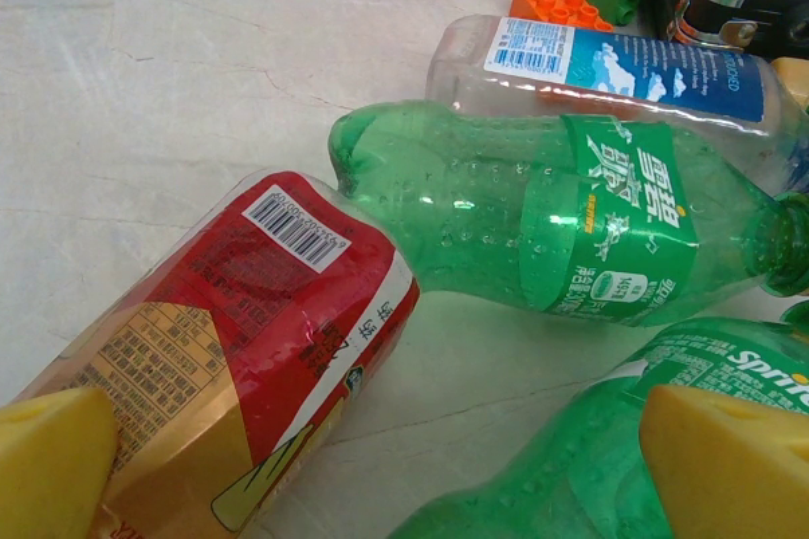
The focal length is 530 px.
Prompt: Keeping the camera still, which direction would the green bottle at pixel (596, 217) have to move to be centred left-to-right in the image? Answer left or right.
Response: Left

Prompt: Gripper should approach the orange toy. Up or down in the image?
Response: Up

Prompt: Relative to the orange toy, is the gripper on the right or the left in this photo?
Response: Left

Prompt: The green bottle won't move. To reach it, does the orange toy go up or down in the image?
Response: Down

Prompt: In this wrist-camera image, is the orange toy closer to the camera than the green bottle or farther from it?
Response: Farther

